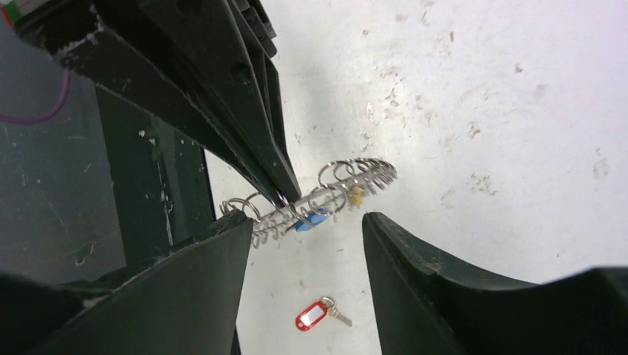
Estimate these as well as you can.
[INFO] the red-tagged key ahead of fingertips along the gripper's pointing direction: 5.1 centimetres.
[INFO] the red-tagged key lateral position vs fingertips: 0.8 centimetres to the right.
